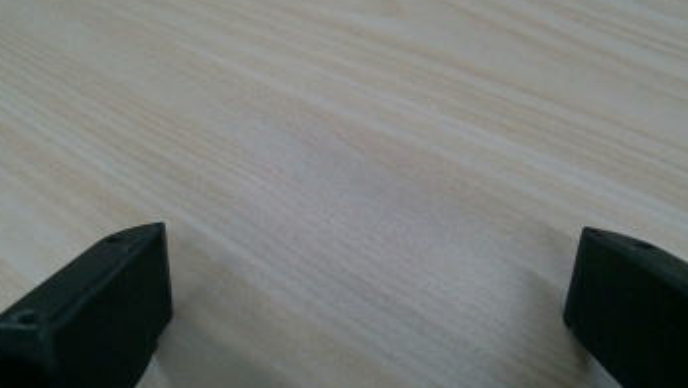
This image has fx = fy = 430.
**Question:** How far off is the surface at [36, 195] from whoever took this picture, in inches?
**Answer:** Approximately 4.4 in.

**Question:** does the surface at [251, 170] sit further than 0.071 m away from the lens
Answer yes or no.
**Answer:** Yes.

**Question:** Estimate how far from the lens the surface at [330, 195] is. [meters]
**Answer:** Approximately 0.114 m.

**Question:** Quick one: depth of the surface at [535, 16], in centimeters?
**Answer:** Approximately 15.0 cm.

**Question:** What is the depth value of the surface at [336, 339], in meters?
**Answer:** Approximately 0.096 m.

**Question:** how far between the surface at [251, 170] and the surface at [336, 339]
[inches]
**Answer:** Approximately 2.0 in.

